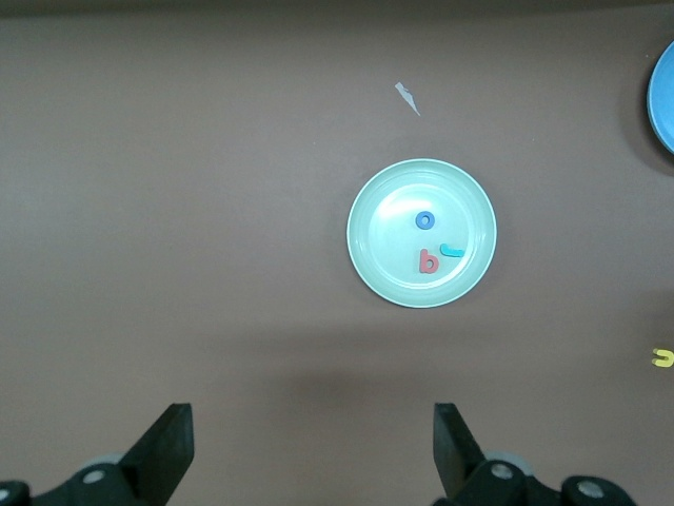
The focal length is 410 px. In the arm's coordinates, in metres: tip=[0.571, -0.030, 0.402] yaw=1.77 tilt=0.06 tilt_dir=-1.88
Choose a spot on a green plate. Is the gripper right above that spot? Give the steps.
Green plate: at (372, 264)
Where the gripper would land: (348, 284)
Error right in the image ≈ 0.033 m
Error up in the image ≈ 0.029 m
Image right, in the arm's axes = (cos(yaw), sin(yaw)) = (cos(1.77), sin(1.77)) = (-0.198, 0.980)
Image up, in the arm's axes = (-sin(yaw), cos(yaw)) = (-0.980, -0.198)
Move = error right × image right + error up × image up = 0.033 × (-0.198, 0.980) + 0.029 × (-0.980, -0.198) = (-0.035, 0.027) m
New position = tip + move = (0.571, -0.030) + (-0.035, 0.027) = (0.536, -0.003) m
Distance to move = √((-0.035)² + 0.027²) = 0.044 m
Lined up (within 0.02 m)? 0.044 ≥ 0.02, so no
